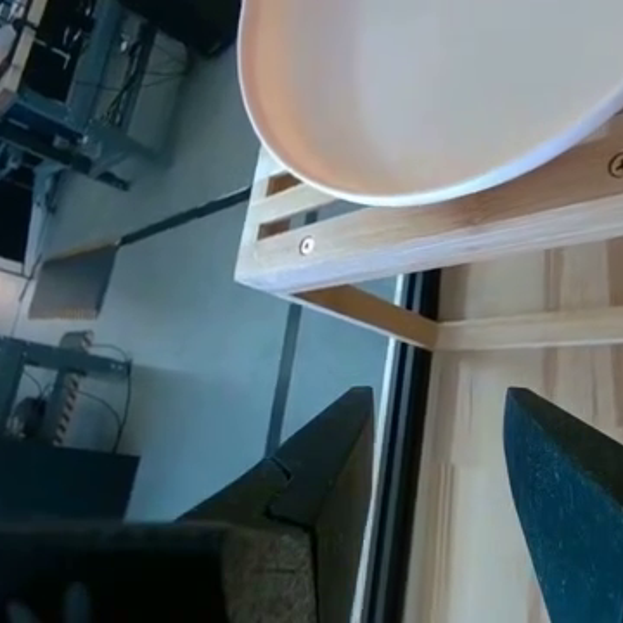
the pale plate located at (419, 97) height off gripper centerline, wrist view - Up: 61 millimeters.
